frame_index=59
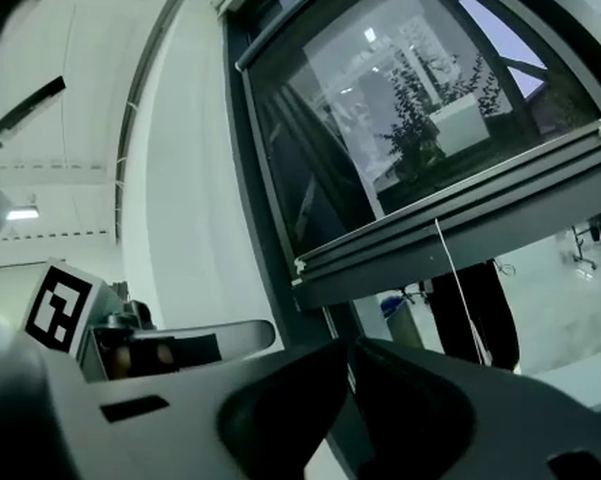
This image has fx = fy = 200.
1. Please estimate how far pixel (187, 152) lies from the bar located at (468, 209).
605 millimetres
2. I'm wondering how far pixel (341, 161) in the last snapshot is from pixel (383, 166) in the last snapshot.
94 millimetres
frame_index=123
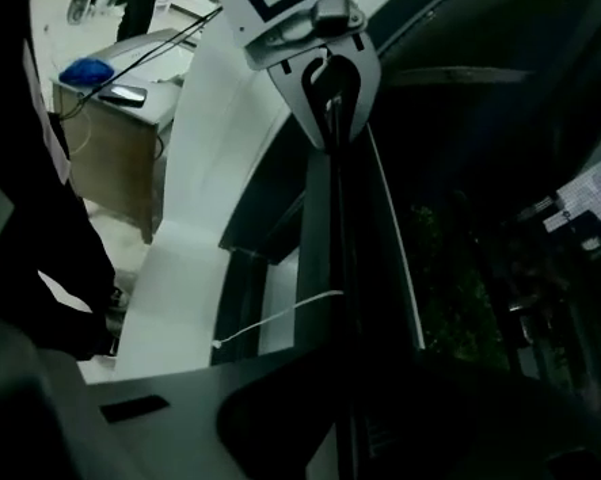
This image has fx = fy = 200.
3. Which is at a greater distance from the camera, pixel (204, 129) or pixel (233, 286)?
pixel (233, 286)
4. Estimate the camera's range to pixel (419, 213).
495 millimetres
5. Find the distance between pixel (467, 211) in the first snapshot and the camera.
231 millimetres
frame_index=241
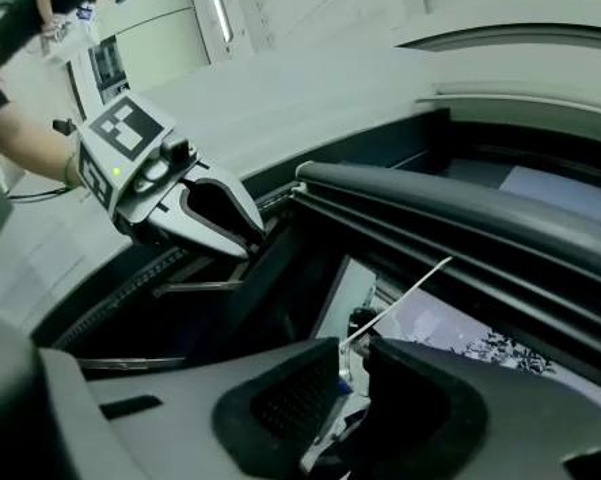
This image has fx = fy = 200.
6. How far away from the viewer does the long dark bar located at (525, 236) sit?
100 millimetres
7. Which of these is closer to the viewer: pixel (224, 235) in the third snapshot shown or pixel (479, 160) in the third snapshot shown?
pixel (224, 235) in the third snapshot shown
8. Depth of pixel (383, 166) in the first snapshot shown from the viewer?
336 millimetres
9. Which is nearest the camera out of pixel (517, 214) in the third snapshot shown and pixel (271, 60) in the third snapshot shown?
pixel (517, 214) in the third snapshot shown
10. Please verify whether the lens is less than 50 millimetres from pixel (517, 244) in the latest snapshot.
no
